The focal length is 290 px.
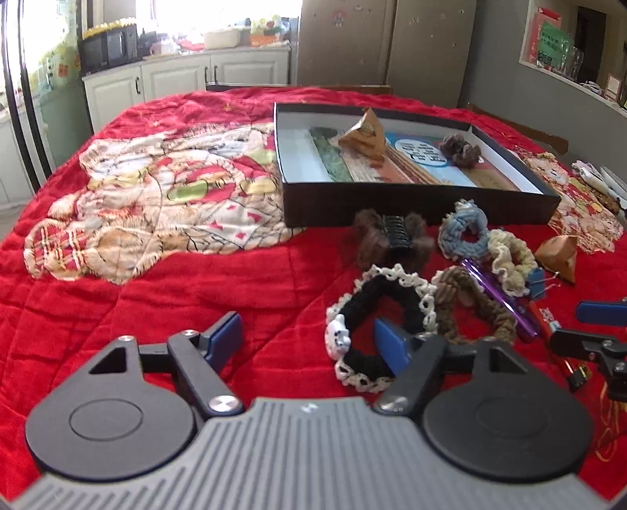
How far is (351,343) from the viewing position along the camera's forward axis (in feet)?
0.507

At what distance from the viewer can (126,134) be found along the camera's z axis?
1.184 feet

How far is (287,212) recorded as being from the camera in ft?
0.701

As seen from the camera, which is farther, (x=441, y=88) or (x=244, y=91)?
(x=441, y=88)

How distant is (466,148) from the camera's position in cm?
30.7

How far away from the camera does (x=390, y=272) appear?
0.531 feet

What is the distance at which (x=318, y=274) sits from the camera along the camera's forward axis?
0.633 feet

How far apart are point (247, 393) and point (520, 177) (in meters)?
0.397

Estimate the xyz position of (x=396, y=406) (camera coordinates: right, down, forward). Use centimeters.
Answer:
(2.0, 3.6, 5.7)

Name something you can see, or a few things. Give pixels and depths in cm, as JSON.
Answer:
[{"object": "shallow black box", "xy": [415, 204], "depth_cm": 22.2}]

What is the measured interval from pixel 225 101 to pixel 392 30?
1.129 m

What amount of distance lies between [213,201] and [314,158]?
0.398 feet

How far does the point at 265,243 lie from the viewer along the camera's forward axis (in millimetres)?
210

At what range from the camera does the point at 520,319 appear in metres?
0.160

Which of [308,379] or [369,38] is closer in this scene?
[308,379]

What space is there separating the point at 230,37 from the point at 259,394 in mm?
1857

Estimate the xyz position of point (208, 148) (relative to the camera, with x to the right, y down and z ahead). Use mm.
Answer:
(-125, -124, 327)

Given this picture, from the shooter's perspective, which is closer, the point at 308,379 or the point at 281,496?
the point at 281,496
